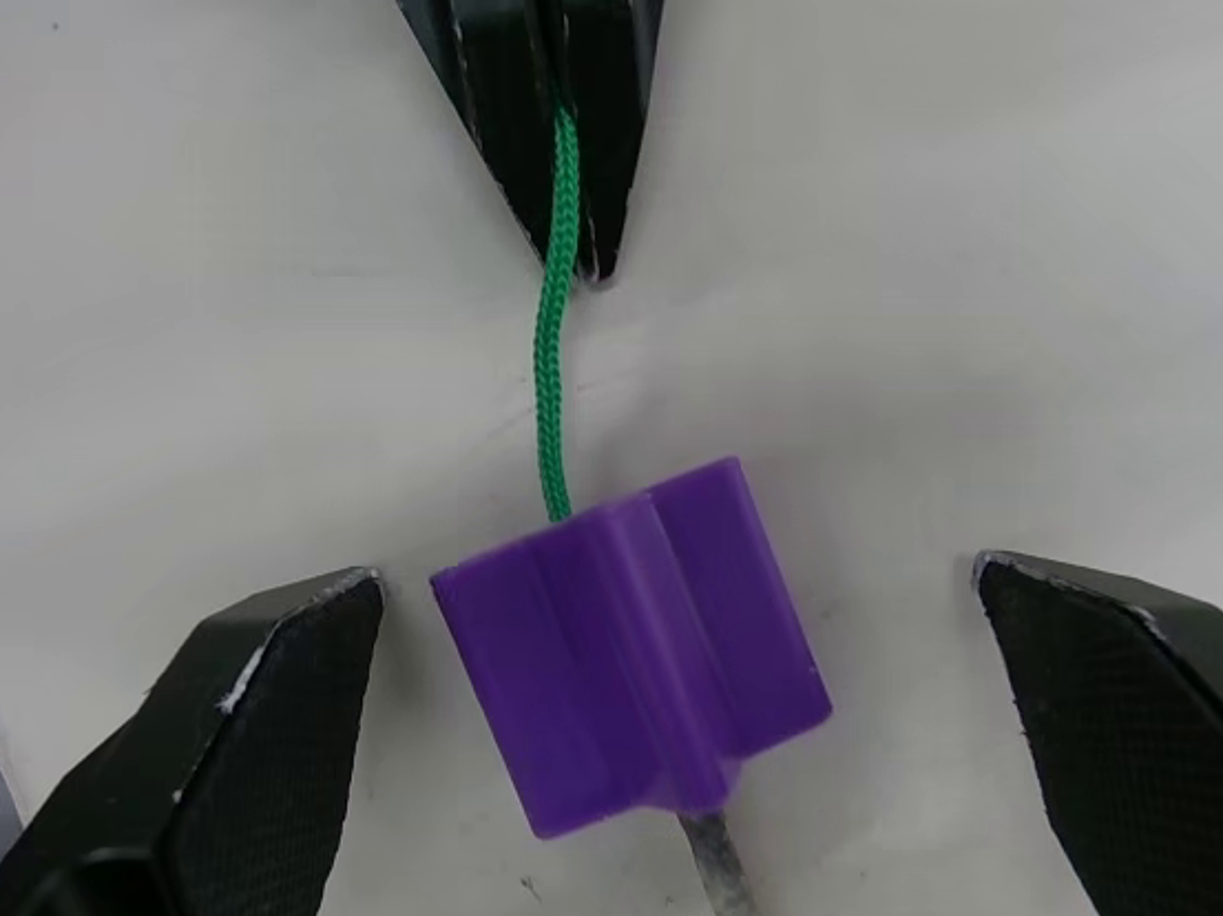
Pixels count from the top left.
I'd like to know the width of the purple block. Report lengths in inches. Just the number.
1.3
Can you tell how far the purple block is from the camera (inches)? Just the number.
3.2
